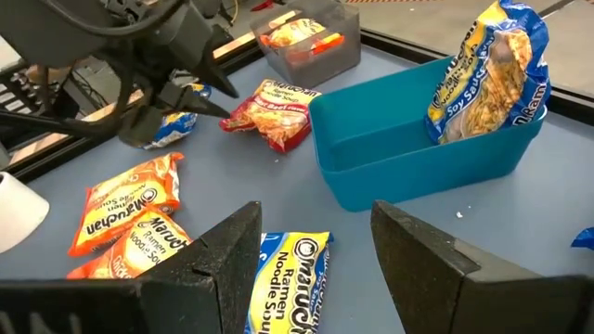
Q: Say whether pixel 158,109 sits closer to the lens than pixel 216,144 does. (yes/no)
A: Yes.
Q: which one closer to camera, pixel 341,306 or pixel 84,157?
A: Pixel 341,306 is nearer.
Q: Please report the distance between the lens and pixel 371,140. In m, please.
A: Roughly 0.357 m from the viewpoint.
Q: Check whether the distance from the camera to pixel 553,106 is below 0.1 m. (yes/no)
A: No.
